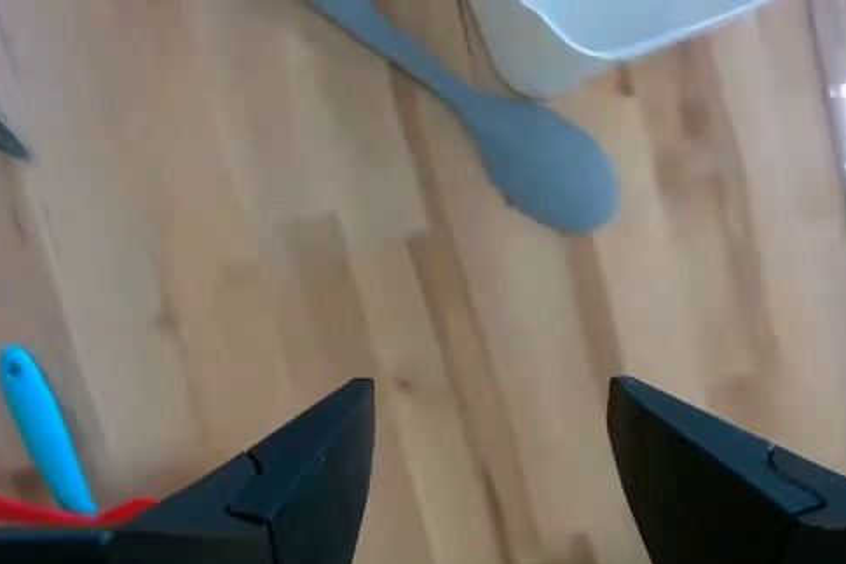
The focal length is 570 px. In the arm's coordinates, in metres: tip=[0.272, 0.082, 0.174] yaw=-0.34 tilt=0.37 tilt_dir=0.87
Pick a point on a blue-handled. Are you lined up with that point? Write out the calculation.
Blue-handled: at (42, 428)
Spot straight below the gripper: (422, 339)
Gap right in the picture ≈ -0.173 m
Gap up in the picture ≈ -0.039 m
Picture right, in the arm's axes = (cos(yaw), sin(yaw)) = (cos(-0.34), sin(-0.34)) = (0.943, -0.333)
Picture up, in the arm's axes = (-sin(yaw), cos(yaw)) = (0.333, 0.943)
Move = gap right · picture right + gap up · picture up = -0.173 · (0.943, -0.333) + (-0.039) · (0.333, 0.943) = (-0.176, 0.021) m
New position = tip + move = (0.272, 0.082) + (-0.176, 0.021) = (0.096, 0.103) m
Length of the move = √((-0.176)² + 0.021²) = 0.177 m
Lined up (within 0.02 m)? 0.177 ≥ 0.02, so no
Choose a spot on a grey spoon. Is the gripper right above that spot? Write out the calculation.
Grey spoon: at (508, 138)
Spot straight below the gripper: (422, 339)
Gap right in the picture ≈ 0.044 m
Gap up in the picture ≈ 0.106 m
Picture right, in the arm's axes = (cos(yaw), sin(yaw)) = (cos(-0.34), sin(-0.34)) = (0.943, -0.333)
Picture up, in the arm's axes = (-sin(yaw), cos(yaw)) = (0.333, 0.943)
Move = gap right · picture right + gap up · picture up = 0.044 · (0.943, -0.333) + 0.106 · (0.333, 0.943) = (0.077, 0.085) m
New position = tip + move = (0.272, 0.082) + (0.077, 0.085) = (0.349, 0.167) m
Length of the move = √(0.077² + 0.085²) = 0.115 m
Lined up (within 0.02 m)? 0.115 ≥ 0.02, so no
